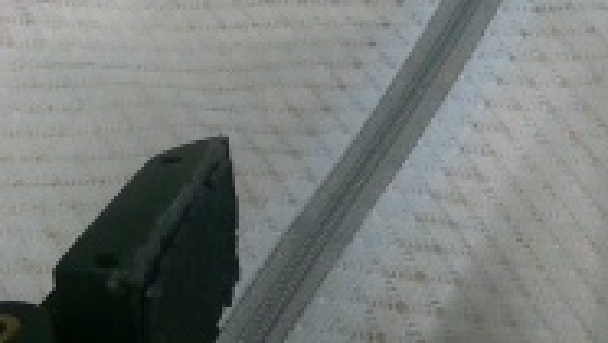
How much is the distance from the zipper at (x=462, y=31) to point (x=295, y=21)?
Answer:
4 cm.
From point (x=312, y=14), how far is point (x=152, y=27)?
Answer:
4 cm.
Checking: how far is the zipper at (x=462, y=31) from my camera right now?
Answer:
17 cm.
